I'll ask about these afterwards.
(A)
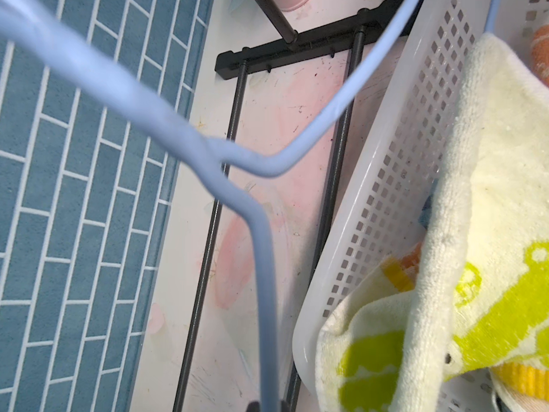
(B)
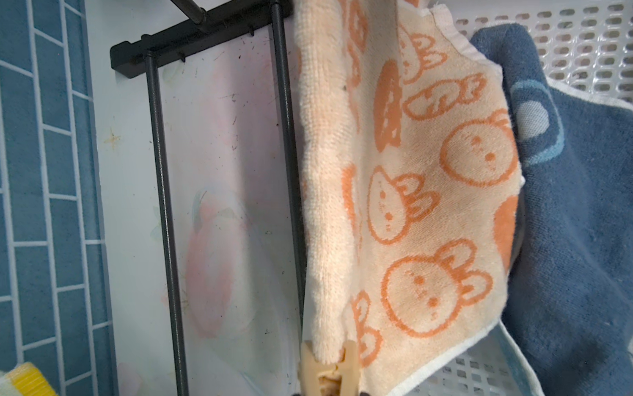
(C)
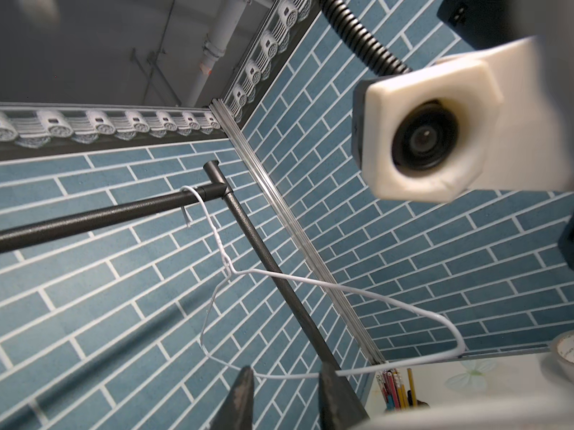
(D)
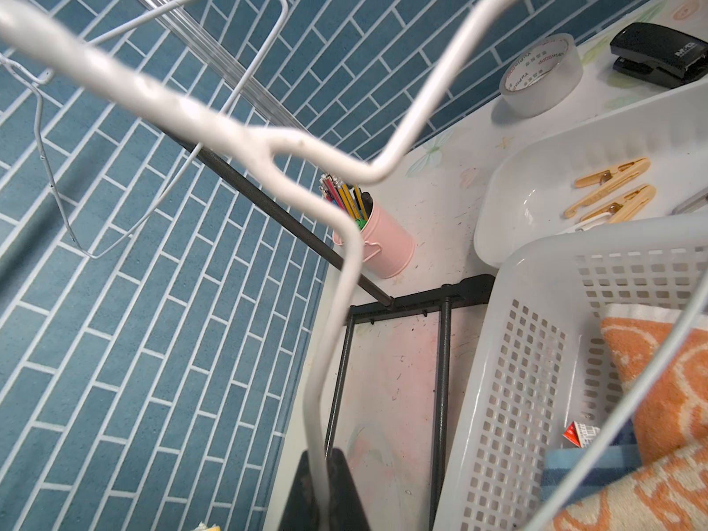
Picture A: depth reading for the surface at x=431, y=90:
0.239 metres.
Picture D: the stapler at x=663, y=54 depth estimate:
0.374 metres.
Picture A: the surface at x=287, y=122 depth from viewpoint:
0.420 metres.
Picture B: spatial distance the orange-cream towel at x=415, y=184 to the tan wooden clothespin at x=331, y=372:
0.150 metres.
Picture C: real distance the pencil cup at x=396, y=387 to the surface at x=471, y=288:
0.332 metres.
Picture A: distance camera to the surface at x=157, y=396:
0.469 metres.
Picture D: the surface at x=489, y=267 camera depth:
0.415 metres.
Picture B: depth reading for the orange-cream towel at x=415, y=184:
0.204 metres.
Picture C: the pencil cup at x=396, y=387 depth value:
0.381 metres.
